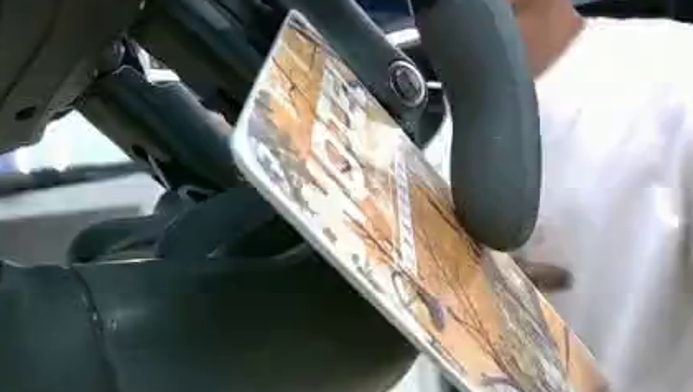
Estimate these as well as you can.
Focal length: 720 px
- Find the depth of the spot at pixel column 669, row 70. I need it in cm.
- Looks like 66.5 cm.
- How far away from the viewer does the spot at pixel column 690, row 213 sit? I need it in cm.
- It's about 65.6 cm away.
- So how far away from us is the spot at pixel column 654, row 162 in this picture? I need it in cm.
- Somewhere near 66.0 cm.
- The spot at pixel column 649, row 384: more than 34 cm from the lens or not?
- Yes
